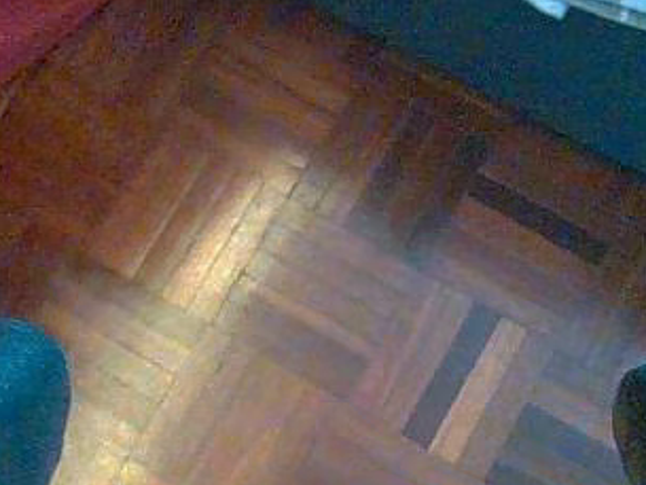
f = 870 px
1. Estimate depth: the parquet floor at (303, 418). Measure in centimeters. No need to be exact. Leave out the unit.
67
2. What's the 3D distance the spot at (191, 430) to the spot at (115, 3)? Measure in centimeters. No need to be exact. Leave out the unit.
37
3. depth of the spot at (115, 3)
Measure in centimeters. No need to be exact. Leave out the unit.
75
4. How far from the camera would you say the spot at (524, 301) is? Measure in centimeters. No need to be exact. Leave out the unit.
70
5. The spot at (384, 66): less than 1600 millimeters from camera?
yes
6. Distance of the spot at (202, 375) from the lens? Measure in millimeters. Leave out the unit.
674
